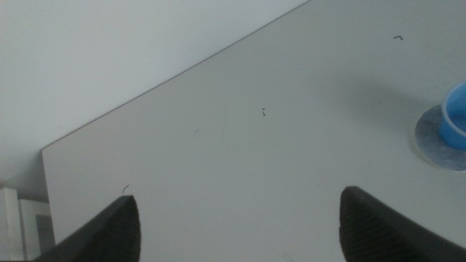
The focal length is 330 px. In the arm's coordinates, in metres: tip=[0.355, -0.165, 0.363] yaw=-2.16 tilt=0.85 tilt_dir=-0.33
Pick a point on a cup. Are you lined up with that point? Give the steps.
Cup: pixel (453, 105)
Where the gripper would land if lowered straight down: (319, 258)
Error right in the picture ≈ 0.180 m
Error up in the picture ≈ 0.157 m
Picture right, in the arm's axes = (cos(yaw), sin(yaw)) = (cos(-2.16), sin(-2.16)) = (-0.556, -0.831)
Picture up, in the arm's axes = (-sin(yaw), cos(yaw)) = (0.831, -0.556)
Move = error right × picture right + error up × picture up = 0.180 × (-0.556, -0.831) + 0.157 × (0.831, -0.556) = (0.030, -0.237) m
New position = tip + move = (0.355, -0.165) + (0.030, -0.237) = (0.385, -0.402) m
Distance to move = √(0.030² + (-0.237)²) = 0.239 m
Lined up (within 0.02 m)? 0.239 ≥ 0.02, so no
